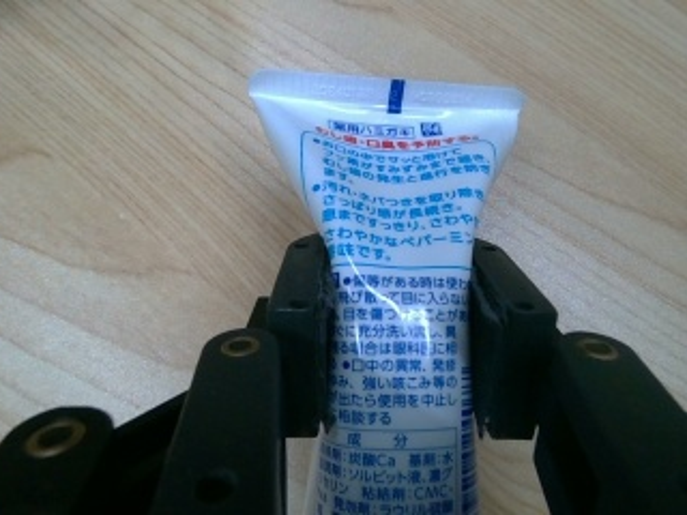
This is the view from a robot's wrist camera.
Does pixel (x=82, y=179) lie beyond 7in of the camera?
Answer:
No
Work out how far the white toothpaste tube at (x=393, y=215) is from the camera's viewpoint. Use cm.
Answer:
8.8cm
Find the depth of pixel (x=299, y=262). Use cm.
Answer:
8.9cm
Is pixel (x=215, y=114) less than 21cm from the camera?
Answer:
Yes
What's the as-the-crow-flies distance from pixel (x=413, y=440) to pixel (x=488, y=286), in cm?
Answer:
3.0cm
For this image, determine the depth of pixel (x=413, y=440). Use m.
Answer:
0.081m
